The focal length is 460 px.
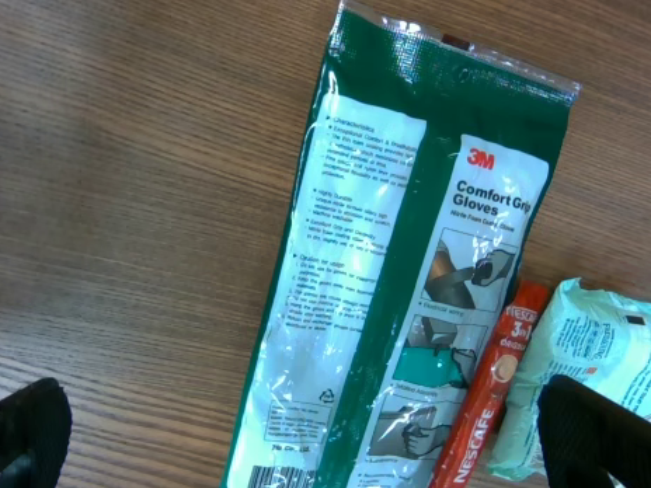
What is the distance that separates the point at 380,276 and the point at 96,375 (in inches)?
6.21

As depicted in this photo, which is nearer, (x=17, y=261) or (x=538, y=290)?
(x=17, y=261)

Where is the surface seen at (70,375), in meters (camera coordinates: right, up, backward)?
(-0.133, -0.069, -0.232)

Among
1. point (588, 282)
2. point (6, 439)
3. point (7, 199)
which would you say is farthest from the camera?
point (588, 282)

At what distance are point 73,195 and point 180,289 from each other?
69mm

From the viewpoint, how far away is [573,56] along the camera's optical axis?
25.0 cm

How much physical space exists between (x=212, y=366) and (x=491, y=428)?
17.2 centimetres

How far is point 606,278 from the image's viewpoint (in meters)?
0.278

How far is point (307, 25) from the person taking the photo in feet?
0.731

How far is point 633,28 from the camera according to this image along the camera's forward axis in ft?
0.830

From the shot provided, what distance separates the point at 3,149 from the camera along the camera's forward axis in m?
0.208

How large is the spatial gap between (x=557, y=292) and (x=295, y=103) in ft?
0.554

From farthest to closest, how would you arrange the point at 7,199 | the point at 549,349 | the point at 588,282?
the point at 588,282 → the point at 549,349 → the point at 7,199

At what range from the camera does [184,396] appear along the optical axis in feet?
0.802

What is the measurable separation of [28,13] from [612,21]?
296 millimetres

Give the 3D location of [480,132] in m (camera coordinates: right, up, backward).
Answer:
(0.078, 0.056, -0.231)

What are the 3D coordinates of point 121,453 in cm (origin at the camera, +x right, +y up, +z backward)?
(-11.2, -11.5, -24.4)

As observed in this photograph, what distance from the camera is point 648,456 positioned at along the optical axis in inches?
2.53

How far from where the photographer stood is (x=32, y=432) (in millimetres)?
78

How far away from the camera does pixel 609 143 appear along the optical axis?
26.2cm

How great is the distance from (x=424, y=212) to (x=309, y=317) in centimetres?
7.9

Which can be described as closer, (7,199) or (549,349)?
(7,199)

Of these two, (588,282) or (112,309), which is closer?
(112,309)
